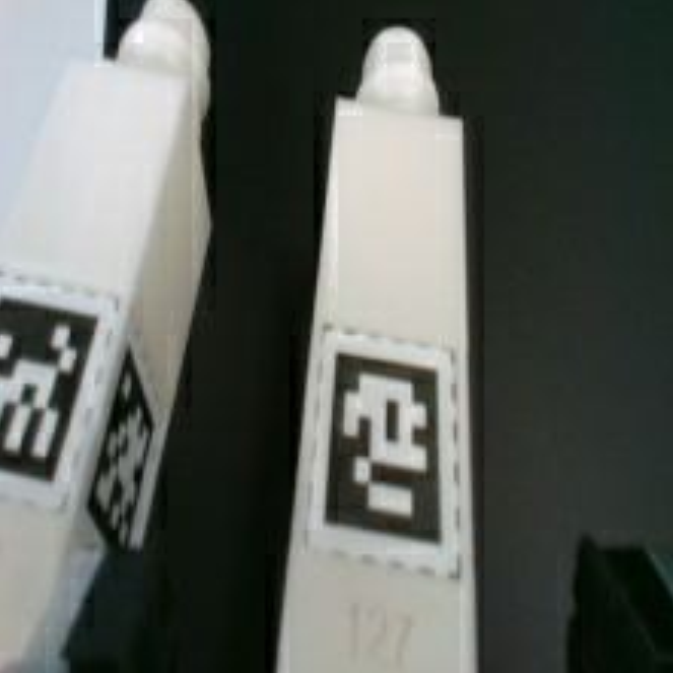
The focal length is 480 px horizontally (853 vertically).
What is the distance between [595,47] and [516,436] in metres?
0.104

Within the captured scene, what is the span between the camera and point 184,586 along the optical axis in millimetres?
107

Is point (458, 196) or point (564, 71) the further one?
point (564, 71)

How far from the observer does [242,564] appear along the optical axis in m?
0.109

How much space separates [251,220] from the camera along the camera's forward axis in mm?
143

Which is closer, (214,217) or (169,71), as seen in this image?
(169,71)

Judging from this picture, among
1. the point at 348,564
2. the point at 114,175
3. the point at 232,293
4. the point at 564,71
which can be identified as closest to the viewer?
the point at 348,564

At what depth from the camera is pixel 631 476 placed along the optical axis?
120 millimetres

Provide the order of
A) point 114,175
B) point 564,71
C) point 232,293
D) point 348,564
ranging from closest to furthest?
point 348,564 → point 114,175 → point 232,293 → point 564,71

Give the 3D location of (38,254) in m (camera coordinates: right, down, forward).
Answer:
(-0.060, -0.009, 0.098)

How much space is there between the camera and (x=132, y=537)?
0.343ft

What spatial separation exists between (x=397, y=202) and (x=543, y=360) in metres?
0.052

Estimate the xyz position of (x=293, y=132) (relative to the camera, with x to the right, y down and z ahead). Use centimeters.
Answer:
(-1.4, -3.7, 15.6)

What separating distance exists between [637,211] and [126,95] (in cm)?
14.8

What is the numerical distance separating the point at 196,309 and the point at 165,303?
0.79 inches

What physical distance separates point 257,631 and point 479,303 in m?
0.077

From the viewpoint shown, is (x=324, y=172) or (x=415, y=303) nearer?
(x=415, y=303)

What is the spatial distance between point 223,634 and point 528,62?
146mm

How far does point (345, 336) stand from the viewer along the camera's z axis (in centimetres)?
9.5

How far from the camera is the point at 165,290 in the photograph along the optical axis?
11.1 centimetres

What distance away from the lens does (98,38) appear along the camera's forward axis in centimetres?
16.6

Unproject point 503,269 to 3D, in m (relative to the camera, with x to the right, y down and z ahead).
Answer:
(0.049, -0.011, 0.140)

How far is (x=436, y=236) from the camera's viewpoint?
105 mm
